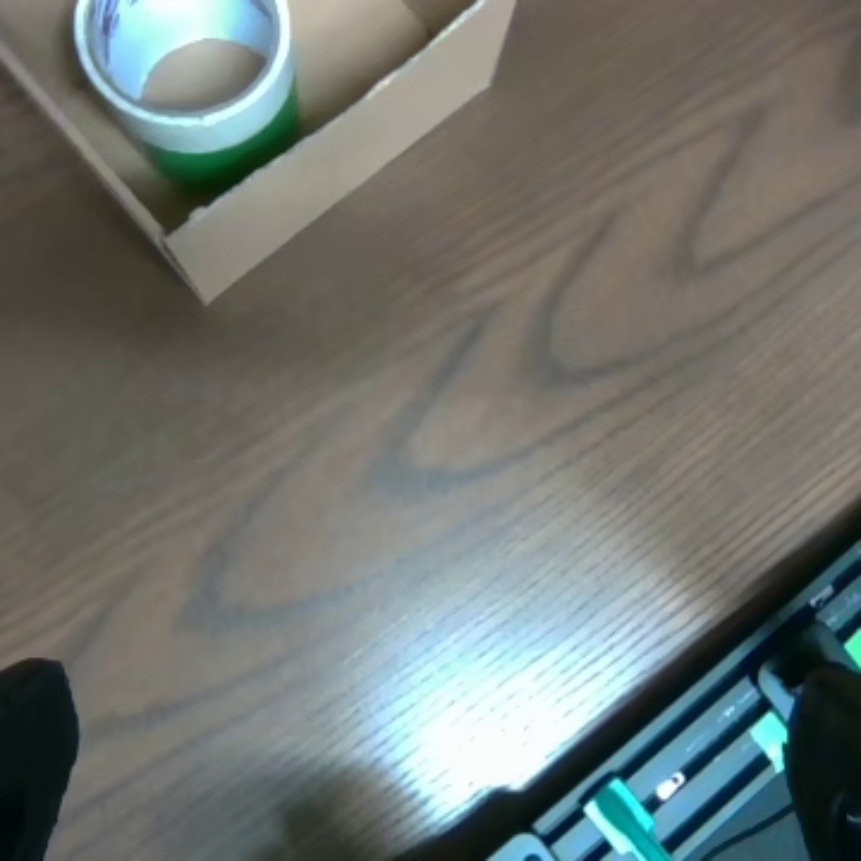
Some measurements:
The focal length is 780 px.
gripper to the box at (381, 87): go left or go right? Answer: Left.
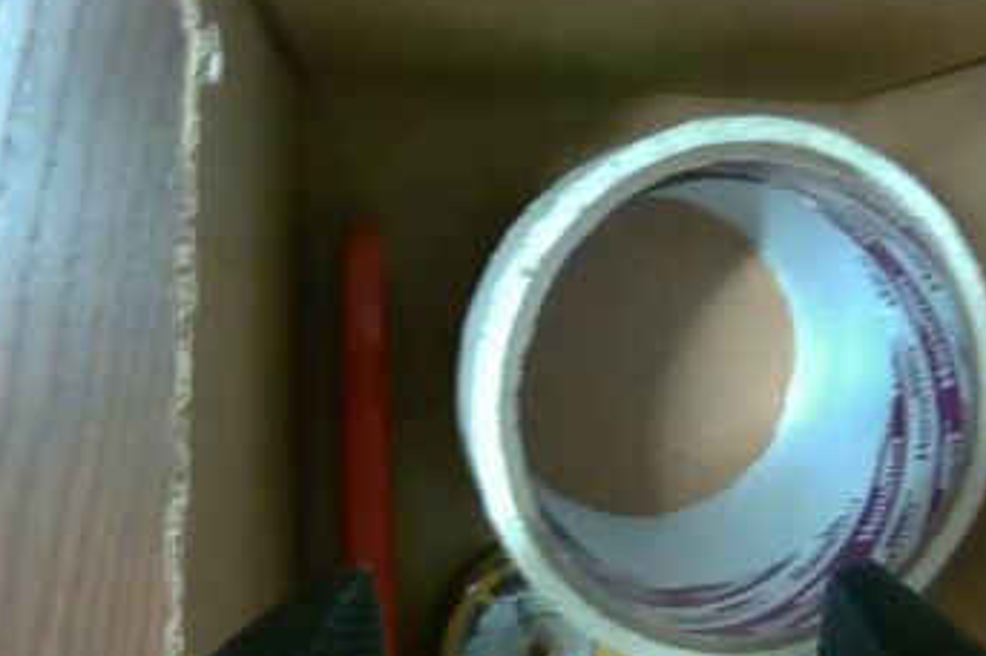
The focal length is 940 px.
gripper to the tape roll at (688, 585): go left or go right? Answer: Right.
